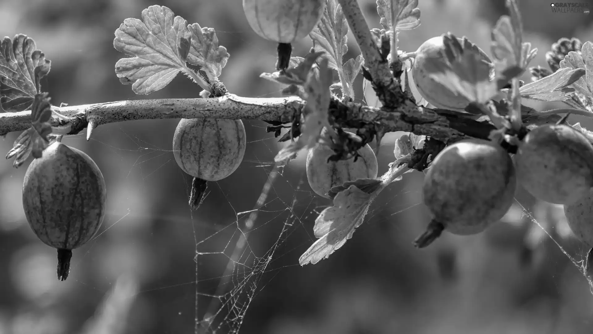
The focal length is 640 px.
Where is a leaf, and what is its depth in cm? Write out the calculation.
Pixel: (312, 111)
Endpoints: (290, 159), (328, 60)
Span in the image = sqrt((328 - 290)^2 + (159 - 60)^2) = 106 px
True span: about 1.7 cm
Distance from the camera = focal length * true span / span in the image = 640 * 1.7 / 106 = 10.3 cm
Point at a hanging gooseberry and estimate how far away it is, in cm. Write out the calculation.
Pixel: (64, 199)
Endpoints: (60, 143), (67, 276)
Span in the image = sqrt((67 - 60)^2 + (276 - 143)^2) = 133 px
True span: about 2.8 cm
Distance from the camera = focal length * true span / span in the image = 640 * 2.8 / 133 = 13.5 cm
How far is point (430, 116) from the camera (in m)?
0.118
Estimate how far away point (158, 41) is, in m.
0.138
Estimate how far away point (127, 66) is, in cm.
14.0
